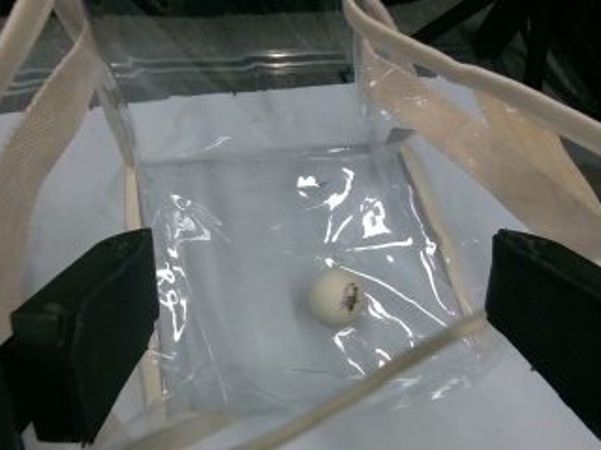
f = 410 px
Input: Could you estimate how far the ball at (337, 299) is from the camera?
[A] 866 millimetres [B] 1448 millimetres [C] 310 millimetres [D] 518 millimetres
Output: [C]
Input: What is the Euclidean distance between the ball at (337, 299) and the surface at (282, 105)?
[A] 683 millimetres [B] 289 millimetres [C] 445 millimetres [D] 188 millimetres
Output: [D]
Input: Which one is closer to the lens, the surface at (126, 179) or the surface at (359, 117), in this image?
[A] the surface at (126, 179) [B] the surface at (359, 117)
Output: [A]
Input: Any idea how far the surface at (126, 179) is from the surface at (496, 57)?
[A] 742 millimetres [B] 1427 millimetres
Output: [B]
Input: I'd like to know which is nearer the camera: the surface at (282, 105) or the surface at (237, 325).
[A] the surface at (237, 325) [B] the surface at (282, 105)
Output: [A]
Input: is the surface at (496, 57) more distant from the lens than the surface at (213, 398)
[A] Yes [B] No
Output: [A]
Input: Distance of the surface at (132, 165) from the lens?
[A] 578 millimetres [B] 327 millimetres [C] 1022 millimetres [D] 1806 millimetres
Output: [B]
